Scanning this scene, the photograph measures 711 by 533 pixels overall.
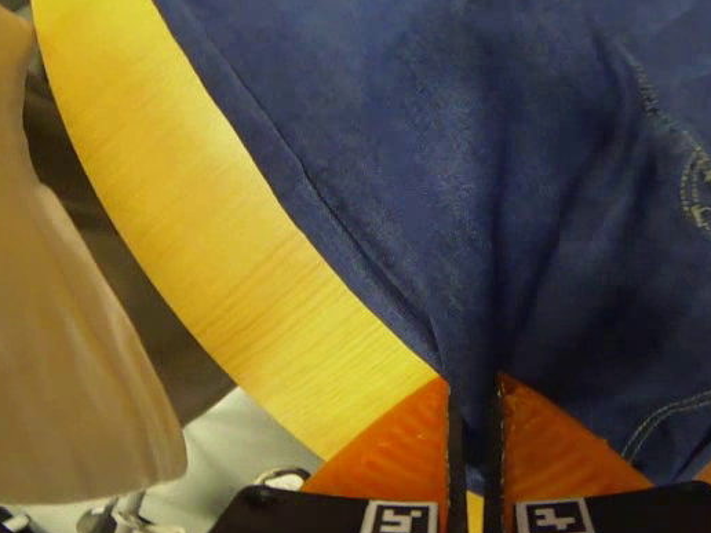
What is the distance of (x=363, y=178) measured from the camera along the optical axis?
17.2 cm

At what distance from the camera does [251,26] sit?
0.175 metres

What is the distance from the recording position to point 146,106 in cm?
20.4

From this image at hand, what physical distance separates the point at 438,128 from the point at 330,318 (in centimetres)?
10.5

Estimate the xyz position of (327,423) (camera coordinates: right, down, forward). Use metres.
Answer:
(-0.018, 0.090, 0.213)

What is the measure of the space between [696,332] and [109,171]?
0.310 metres

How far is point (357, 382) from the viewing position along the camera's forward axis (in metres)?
0.204

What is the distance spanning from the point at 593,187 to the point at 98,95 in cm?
27.1

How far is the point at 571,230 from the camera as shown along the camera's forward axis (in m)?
0.164

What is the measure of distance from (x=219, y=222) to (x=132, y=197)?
2.32 inches

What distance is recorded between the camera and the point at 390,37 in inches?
6.28

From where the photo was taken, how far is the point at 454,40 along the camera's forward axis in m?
0.154

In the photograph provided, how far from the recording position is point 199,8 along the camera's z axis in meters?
0.182

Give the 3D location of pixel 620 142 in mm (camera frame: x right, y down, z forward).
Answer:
(112, -59, 158)

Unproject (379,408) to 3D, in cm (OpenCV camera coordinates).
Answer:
(0.8, 7.8, 20.5)

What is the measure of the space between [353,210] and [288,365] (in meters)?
0.094

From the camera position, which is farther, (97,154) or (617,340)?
(97,154)

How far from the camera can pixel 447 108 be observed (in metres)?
0.159

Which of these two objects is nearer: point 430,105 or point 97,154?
point 430,105

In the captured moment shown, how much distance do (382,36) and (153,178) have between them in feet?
0.453
